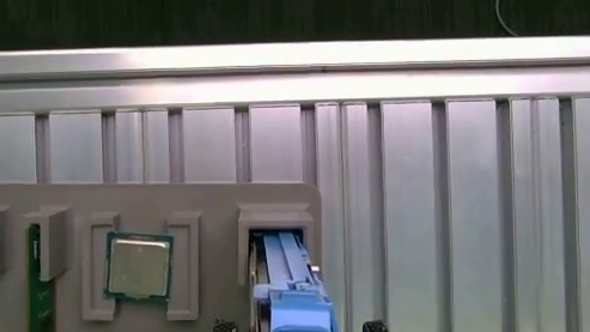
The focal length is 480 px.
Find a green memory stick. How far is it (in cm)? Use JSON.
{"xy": [38, 325], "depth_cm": 25.2}
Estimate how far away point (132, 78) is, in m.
0.283
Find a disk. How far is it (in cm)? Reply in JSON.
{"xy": [296, 325], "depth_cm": 12.9}
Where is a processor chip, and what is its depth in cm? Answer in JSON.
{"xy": [138, 266], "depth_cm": 26.0}
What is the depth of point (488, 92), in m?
0.287
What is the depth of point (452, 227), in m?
0.285
